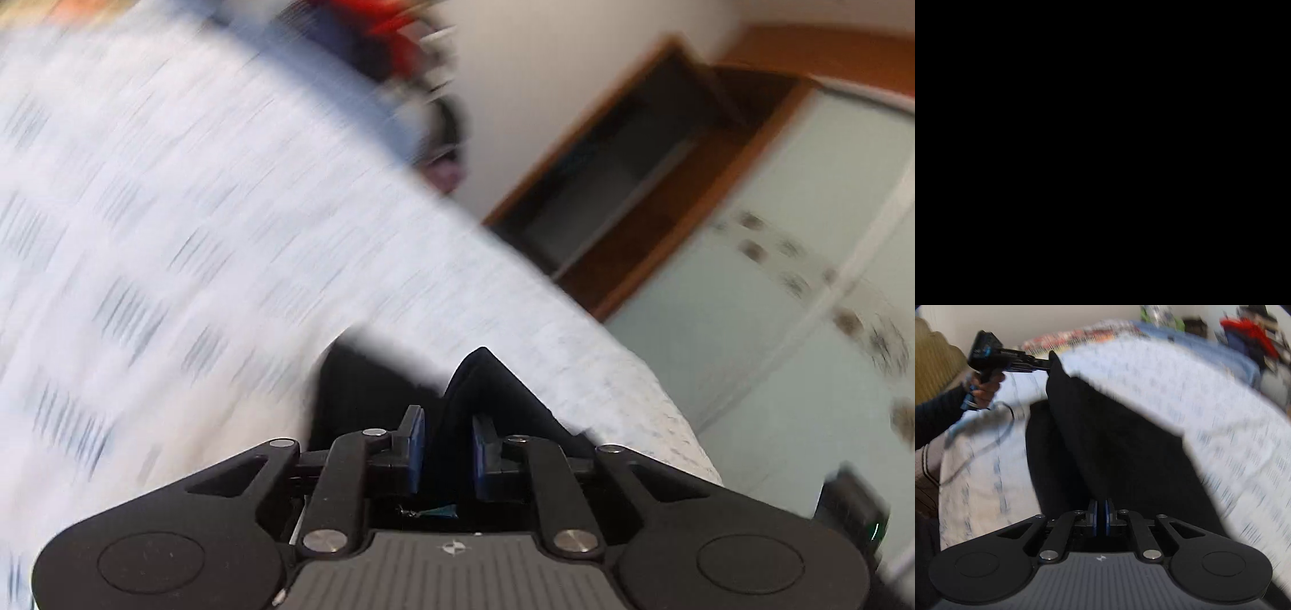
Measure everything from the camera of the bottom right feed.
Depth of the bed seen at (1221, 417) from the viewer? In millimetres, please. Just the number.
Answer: 314
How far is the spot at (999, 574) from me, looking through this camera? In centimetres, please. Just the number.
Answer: 4.1
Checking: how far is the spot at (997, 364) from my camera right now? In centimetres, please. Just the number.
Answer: 25.6
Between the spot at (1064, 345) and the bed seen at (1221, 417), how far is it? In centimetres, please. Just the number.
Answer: 98.2
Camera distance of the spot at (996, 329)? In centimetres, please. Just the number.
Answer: 133.5
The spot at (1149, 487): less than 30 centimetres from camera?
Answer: Yes
